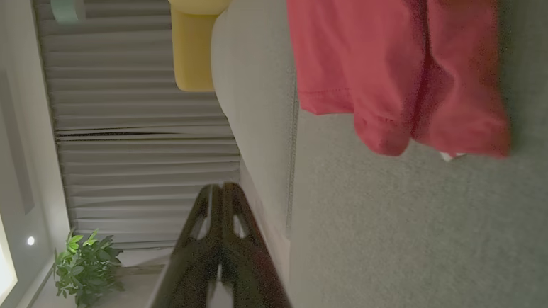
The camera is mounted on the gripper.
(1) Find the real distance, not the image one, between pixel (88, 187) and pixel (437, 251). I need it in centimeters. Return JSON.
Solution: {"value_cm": 415}
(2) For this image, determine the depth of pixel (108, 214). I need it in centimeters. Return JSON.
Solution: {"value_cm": 384}
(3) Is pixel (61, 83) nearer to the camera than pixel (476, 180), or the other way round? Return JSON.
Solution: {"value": "pixel (476, 180)"}
